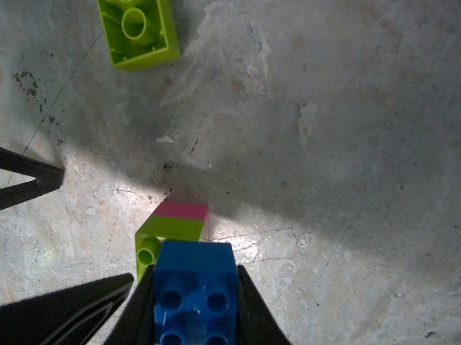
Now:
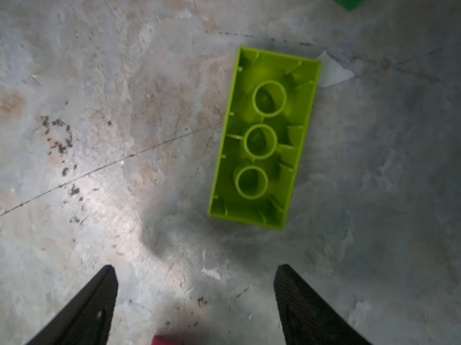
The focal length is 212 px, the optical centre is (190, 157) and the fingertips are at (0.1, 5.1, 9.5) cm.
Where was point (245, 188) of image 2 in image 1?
[133, 32]
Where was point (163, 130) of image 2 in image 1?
[85, 39]
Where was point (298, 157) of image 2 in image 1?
out of view
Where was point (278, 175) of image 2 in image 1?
[152, 7]
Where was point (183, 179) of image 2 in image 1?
[113, 70]
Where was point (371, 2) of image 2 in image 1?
out of view
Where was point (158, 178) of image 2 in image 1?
[97, 79]
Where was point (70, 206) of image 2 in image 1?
[53, 132]
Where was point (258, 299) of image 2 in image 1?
[209, 145]
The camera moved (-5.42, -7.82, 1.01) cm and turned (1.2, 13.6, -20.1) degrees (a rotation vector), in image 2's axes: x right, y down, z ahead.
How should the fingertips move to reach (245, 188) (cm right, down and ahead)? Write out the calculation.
Match in image 1: (133, 32)
Lens distortion: small
Without the rotation = (133, 32) rotated by (-1.2, -13.6, 20.1) degrees = (127, 8)
Shift in y = 8 - 188 = -180 px
Pixels from centre = 8 - 157 = -149 px
Depth = (focal length · move down - pixels from centre · move ahead) / shift = (212 · (-7.82) - (-149) · 1.01) / (-180) = (-1657.84 - (-150.49)) / (-180) = -1507.35 / (-180) = 8.4 cm
Right of the camera = (x - centre x) · depth / focal length = (245 - 190) · 8.4 / 212 = 2.2 cm
Down from the camera = (y - centre y) · depth / focal length = (188 - 157) · 8.4 / 212 = 1.2 cm
Offset = (right, down, depth) - fingertips = (2.2, 1.2, 8.4) - (0.1, 5.1, 9.5) = (2.1, -3.9, -1.1) cm
Between the fingers? no
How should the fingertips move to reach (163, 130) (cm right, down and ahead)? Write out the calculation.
Match in image 1: (85, 39)
Lens distortion: small
Without the rotation = (85, 39) rotated by (-1.2, -13.6, 20.1) degrees = (72, -12)
Shift in y = -12 - 130 = -142 px
Pixels from centre = -12 - 157 = -169 px
Depth = (focal length · move down - pixels from centre · move ahead) / shift = (212 · (-7.82) - (-169) · 1.01) / (-142) = (-1657.84 - (-170.69)) / (-142) = -1487.15 / (-142) = 10.5 cm
Right of the camera ≈ -1.4 cm
Down from the camera ≈ -1.2 cm
Offset = (right, down, depth) - fingertips = (-1.4, -1.2, 10.5) - (0.1, 5.1, 9.5) = (-1.5, -6.3, 1.0) cm
Between the fingers? no
